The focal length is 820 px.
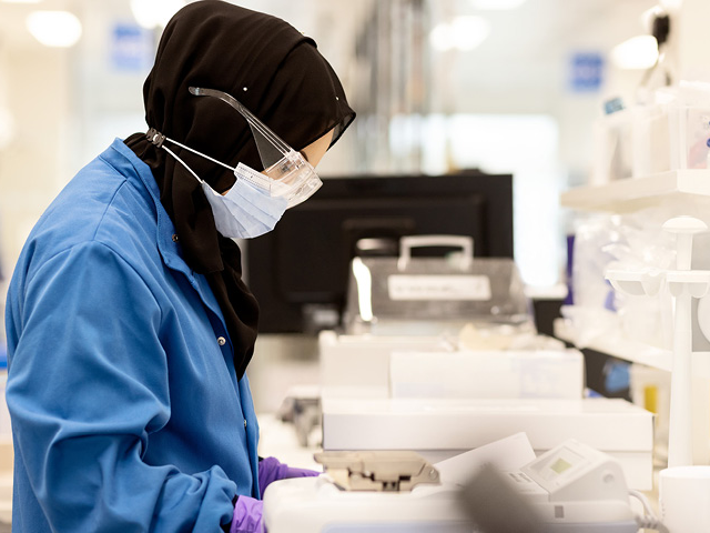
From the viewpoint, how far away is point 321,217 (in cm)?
235

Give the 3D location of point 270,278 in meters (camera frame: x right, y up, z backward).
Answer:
(-0.24, -0.03, -2.35)

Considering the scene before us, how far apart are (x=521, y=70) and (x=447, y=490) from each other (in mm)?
9615

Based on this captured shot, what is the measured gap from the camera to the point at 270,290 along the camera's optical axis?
2350mm

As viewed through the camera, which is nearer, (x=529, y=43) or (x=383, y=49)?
(x=383, y=49)

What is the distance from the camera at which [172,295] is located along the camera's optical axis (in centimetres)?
107

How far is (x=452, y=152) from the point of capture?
4149 millimetres

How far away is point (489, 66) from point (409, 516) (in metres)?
9.33

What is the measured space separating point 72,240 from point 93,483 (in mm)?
280

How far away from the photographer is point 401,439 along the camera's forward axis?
1203mm

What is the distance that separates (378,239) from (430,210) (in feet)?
0.55

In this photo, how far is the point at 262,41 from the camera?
3.83 ft

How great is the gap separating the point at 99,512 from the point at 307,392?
120 centimetres

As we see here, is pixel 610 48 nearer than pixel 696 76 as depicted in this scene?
No

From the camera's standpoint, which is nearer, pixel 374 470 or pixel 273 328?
pixel 374 470

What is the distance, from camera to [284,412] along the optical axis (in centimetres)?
207

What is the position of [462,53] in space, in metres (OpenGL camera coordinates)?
(1.19, 2.36, -9.13)

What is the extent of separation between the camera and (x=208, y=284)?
46.9 inches

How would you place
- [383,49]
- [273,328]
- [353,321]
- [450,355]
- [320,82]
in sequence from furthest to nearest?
[383,49], [273,328], [353,321], [450,355], [320,82]

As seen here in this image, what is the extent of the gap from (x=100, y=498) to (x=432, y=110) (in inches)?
155

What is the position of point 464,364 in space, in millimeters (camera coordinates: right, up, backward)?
(195, -175, -1465)

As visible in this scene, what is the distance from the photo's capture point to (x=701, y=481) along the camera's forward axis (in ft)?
3.16

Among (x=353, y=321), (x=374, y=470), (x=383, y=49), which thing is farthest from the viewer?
(x=383, y=49)
